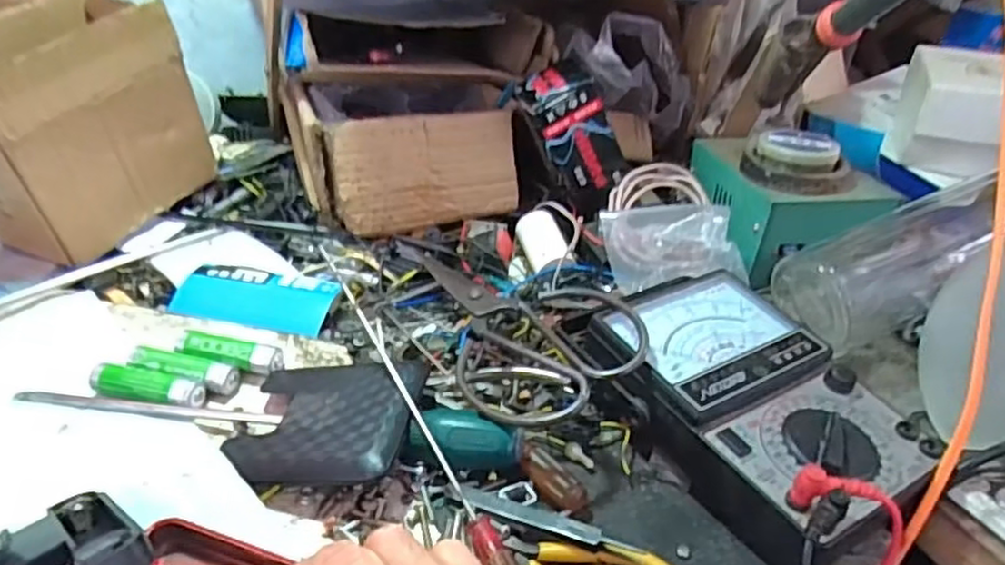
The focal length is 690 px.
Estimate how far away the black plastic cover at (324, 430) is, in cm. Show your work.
Endpoints: (221, 445), (407, 430)
Physical size ≈ 9.9 cm
Size in pixels = √((407 − 221)² + (445 − 430)²) = 187 px
Distance from the camera = focal length × physical size ÷ size in pixels = 690 × 9.9 ÷ 187 = 36.5 cm
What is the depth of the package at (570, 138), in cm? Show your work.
Endpoints: (575, 61), (575, 211)
Physical size ≈ 11.6 cm
Size in pixels = 211 − 61 = 150 px
Distance from the camera = focal length × physical size ÷ size in pixels = 690 × 11.6 ÷ 150 = 53.4 cm
